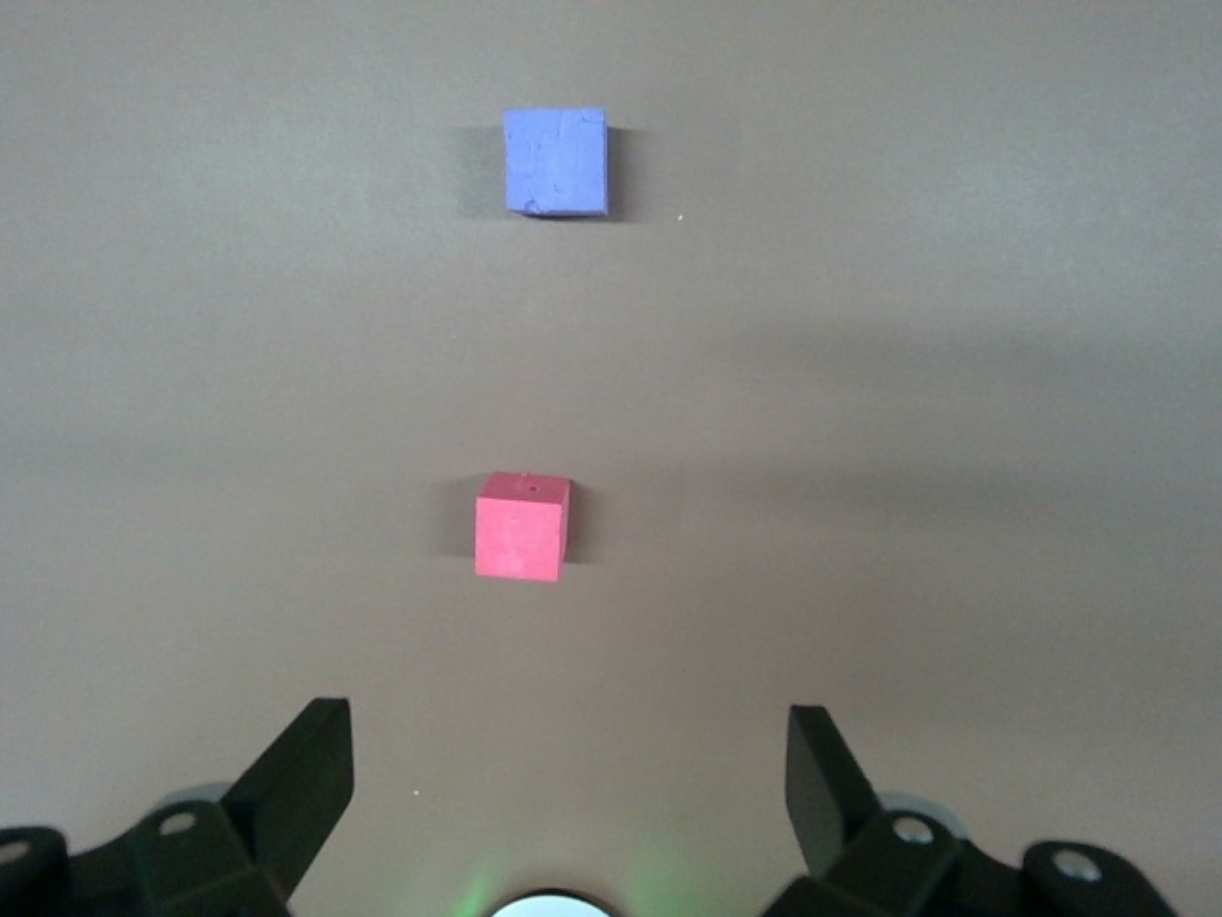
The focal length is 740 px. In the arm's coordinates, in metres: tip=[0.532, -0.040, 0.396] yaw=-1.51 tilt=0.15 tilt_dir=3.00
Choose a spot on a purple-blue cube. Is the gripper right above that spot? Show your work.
Purple-blue cube: pixel (556, 163)
Spot straight below the gripper: (618, 422)
Offset right in the image ≈ -0.033 m
Offset up in the image ≈ 0.172 m
Image right, in the arm's axes = (cos(yaw), sin(yaw)) = (cos(-1.51), sin(-1.51)) = (0.061, -0.998)
Image up, in the arm's axes = (-sin(yaw), cos(yaw)) = (0.998, 0.061)
Move = offset right × image right + offset up × image up = -0.033 × (0.061, -0.998) + 0.172 × (0.998, 0.061) = (0.170, 0.043) m
Target = tip + move = (0.532, -0.040) + (0.170, 0.043) = (0.702, 0.003) m
Length of the move = √(0.170² + 0.043²) = 0.175 m
Lined up (within 0.02 m)? 0.175 ≥ 0.02, so no
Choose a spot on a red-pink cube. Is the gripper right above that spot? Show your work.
Red-pink cube: pixel (520, 524)
Spot straight below the gripper: (618, 422)
Offset right in the image ≈ -0.069 m
Offset up in the image ≈ -0.062 m
Image right, in the arm's axes = (cos(yaw), sin(yaw)) = (cos(-1.51), sin(-1.51)) = (0.061, -0.998)
Image up, in the arm's axes = (-sin(yaw), cos(yaw)) = (0.998, 0.061)
Move = offset right × image right + offset up × image up = -0.069 × (0.061, -0.998) + (-0.062) × (0.998, 0.061) = (-0.066, 0.065) m
Target = tip + move = (0.532, -0.040) + (-0.066, 0.065) = (0.466, 0.025) m
Length of the move = √((-0.066)² + 0.065²) = 0.093 m
Lined up (within 0.02 m)? 0.093 ≥ 0.02, so no
